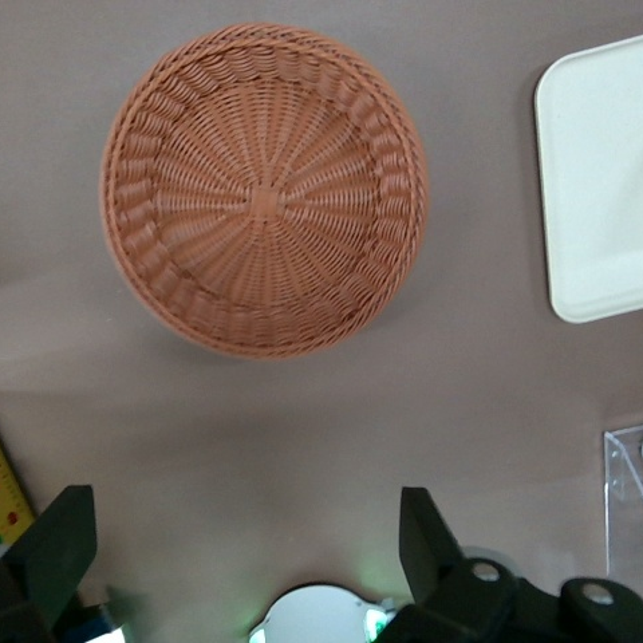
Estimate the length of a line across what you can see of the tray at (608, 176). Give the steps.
Real size ≈ 26.5 cm
Edges: (624, 40), (624, 312)
Apparent size = 312 - 40 = 272 px
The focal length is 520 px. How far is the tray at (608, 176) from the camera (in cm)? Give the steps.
Depth = focal length × real size / apparent size = 520 × 26.5 / 272 = 50.7 cm
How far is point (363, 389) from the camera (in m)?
0.59
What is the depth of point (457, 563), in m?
0.11
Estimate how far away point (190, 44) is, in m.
0.41
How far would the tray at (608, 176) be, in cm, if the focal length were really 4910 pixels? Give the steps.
Depth = focal length × real size / apparent size = 4910 × 26.5 / 272 = 478.4 cm
